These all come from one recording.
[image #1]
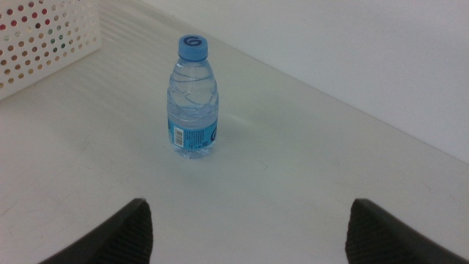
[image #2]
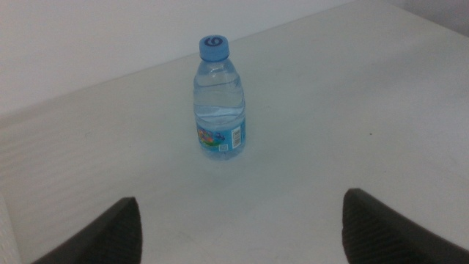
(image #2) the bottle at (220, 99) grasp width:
6.1 cm
